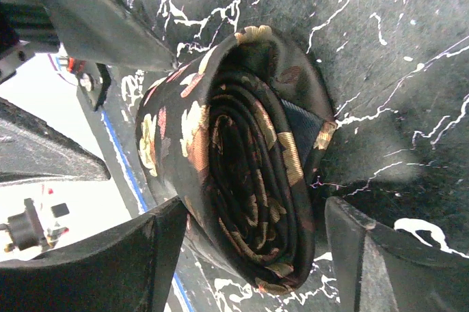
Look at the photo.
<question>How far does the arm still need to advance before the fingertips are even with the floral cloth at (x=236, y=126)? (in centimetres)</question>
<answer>2.9 centimetres</answer>
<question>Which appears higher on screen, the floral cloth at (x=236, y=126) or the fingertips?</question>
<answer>The floral cloth at (x=236, y=126)</answer>
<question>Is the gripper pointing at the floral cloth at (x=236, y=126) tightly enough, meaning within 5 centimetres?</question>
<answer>Yep</answer>
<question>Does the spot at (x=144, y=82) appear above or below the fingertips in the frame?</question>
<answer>Above</answer>
